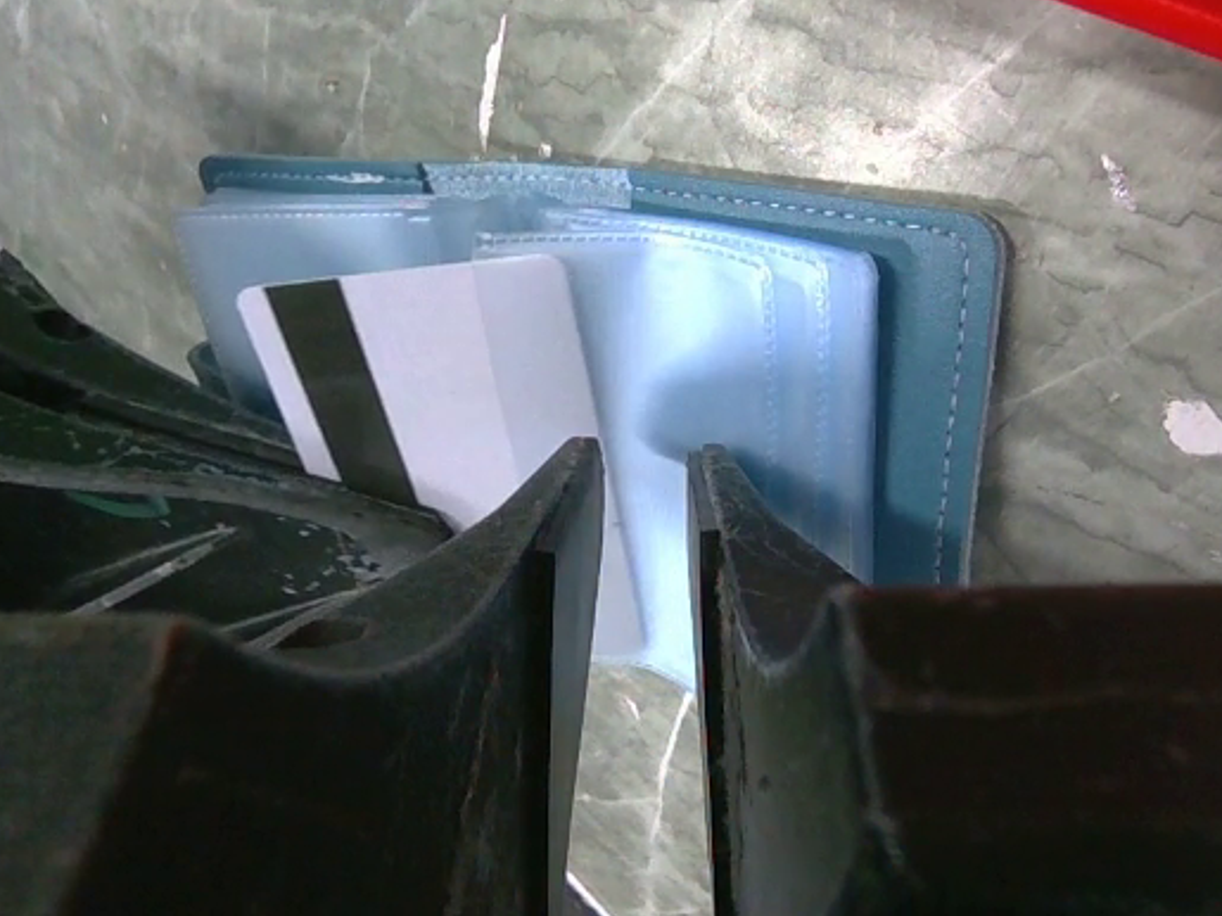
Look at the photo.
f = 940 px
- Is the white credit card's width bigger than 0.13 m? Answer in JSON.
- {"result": false}
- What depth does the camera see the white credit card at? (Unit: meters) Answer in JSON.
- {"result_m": 0.158}
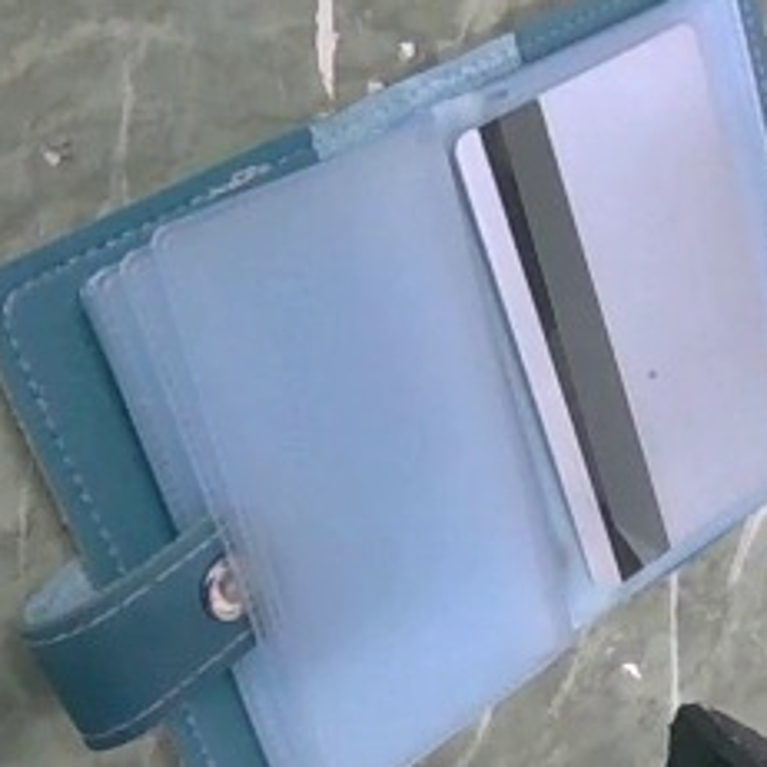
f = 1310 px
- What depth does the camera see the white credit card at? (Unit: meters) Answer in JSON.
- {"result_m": 0.219}
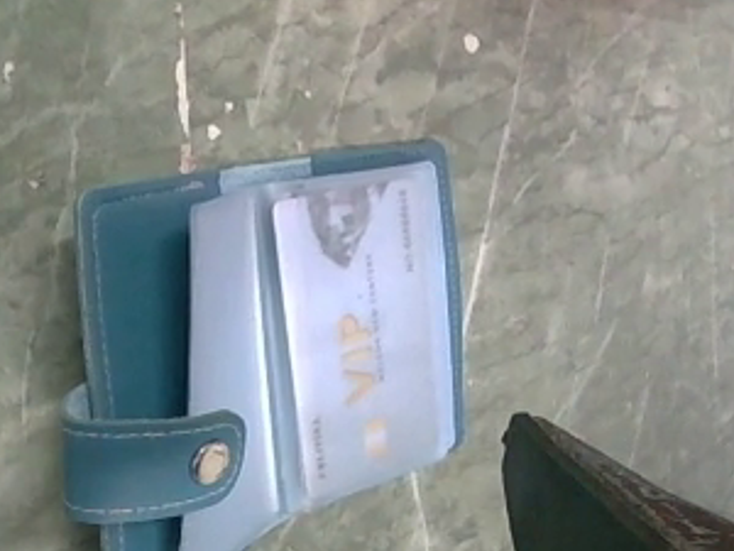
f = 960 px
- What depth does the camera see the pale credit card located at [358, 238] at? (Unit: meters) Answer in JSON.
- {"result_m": 0.278}
